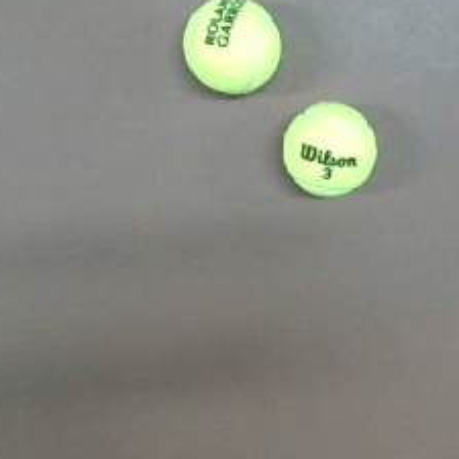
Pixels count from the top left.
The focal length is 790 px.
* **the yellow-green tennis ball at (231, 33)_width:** 6.7 centimetres
